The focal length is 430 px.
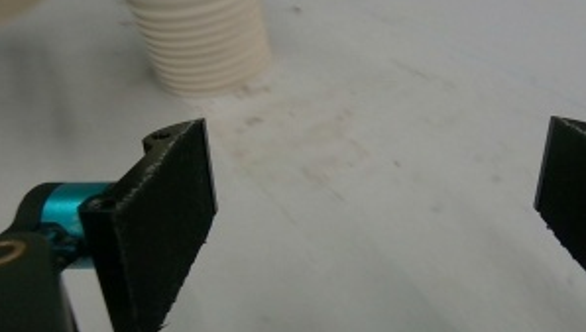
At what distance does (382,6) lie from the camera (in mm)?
323

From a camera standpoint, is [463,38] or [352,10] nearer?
[463,38]

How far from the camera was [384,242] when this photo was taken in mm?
164

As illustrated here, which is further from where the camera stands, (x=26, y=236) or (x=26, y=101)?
(x=26, y=101)

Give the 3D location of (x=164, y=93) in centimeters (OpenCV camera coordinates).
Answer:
(-7.7, -4.4, 27.1)

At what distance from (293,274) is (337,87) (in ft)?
0.414

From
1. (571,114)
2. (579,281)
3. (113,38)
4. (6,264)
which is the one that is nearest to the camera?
(6,264)

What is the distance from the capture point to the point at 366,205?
0.179m

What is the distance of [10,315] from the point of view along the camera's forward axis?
5.6 centimetres

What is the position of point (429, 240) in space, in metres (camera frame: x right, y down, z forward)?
(0.053, 0.029, 0.161)

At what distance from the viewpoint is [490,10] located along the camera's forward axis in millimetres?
296

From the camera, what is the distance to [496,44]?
0.262 meters

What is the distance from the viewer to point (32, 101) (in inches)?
11.26

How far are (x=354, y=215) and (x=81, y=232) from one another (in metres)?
0.116

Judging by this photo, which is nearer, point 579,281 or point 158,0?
point 579,281

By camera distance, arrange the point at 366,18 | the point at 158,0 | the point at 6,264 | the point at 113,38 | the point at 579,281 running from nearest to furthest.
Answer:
the point at 6,264, the point at 579,281, the point at 158,0, the point at 366,18, the point at 113,38

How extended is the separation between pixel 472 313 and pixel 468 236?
0.032 meters

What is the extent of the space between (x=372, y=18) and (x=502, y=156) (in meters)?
0.165

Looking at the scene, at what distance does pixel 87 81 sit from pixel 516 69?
0.887 ft

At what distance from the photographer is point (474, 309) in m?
0.137

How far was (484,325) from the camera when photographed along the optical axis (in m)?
0.133

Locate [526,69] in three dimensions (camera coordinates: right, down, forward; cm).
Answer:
(13.6, -5.7, 23.5)

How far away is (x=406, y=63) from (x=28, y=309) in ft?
0.787
